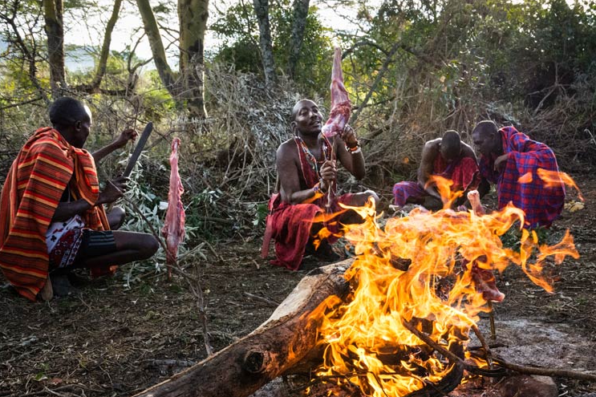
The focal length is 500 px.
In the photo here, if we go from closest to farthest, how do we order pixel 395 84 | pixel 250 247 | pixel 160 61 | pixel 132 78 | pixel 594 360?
pixel 594 360, pixel 250 247, pixel 132 78, pixel 395 84, pixel 160 61

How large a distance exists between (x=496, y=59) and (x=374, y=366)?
10.0 metres

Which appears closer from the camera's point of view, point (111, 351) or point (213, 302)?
point (111, 351)

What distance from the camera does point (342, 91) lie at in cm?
378

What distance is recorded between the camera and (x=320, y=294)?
230 cm

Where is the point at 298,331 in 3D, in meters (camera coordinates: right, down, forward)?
(0.00, 0.55, 2.08)

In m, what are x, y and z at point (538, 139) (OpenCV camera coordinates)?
(4.72, -1.16, 9.81)

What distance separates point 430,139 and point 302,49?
4299mm

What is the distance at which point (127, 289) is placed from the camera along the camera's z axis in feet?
14.0

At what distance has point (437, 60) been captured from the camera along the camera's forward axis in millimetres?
9305

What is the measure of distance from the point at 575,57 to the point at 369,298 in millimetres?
10377

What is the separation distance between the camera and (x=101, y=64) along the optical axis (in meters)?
9.83

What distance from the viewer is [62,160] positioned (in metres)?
3.86

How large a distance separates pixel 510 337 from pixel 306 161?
2.56m

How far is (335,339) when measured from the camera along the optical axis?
7.39 feet

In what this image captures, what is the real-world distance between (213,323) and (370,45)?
7.93m

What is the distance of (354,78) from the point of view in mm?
9548

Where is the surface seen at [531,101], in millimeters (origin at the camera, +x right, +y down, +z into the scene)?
(4970, -2066, 10646)

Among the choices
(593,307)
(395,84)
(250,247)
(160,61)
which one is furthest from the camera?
(160,61)

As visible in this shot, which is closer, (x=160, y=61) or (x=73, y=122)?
(x=73, y=122)

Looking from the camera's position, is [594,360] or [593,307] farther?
[593,307]

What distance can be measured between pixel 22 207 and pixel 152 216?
2.00 meters

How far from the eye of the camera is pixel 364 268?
244cm
